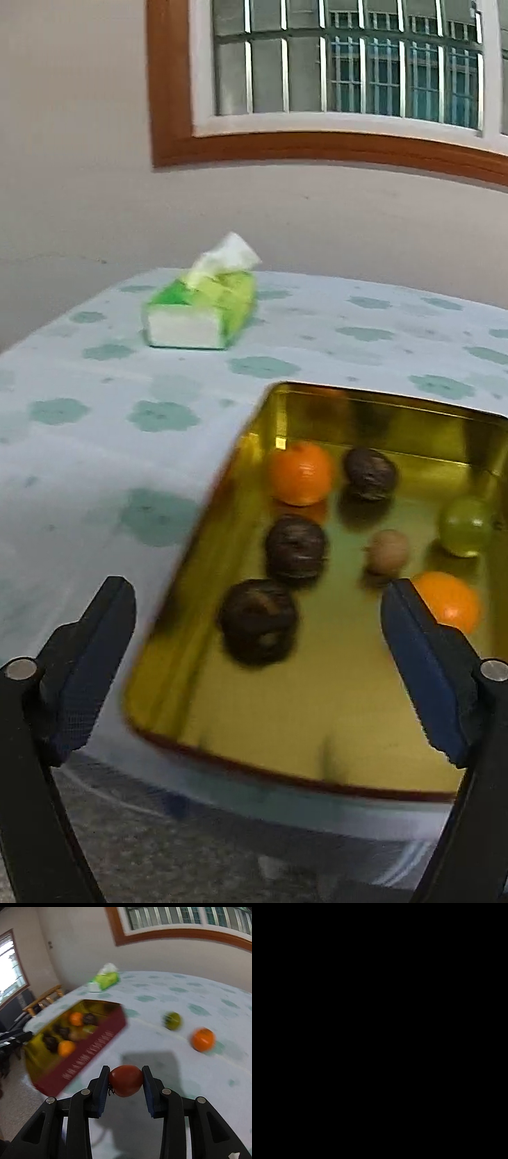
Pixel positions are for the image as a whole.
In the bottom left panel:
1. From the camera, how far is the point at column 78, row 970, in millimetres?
approximately 1551mm
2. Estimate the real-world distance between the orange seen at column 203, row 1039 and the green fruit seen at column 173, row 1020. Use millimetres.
approximately 70mm
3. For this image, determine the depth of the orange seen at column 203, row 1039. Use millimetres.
approximately 160mm
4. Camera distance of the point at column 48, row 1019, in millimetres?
approximately 434mm
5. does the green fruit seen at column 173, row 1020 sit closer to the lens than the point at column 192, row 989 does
yes
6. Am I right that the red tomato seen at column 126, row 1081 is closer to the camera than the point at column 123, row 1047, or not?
yes
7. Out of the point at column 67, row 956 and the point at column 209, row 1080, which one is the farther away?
the point at column 67, row 956
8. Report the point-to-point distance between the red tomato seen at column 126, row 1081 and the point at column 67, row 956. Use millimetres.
approximately 2136mm
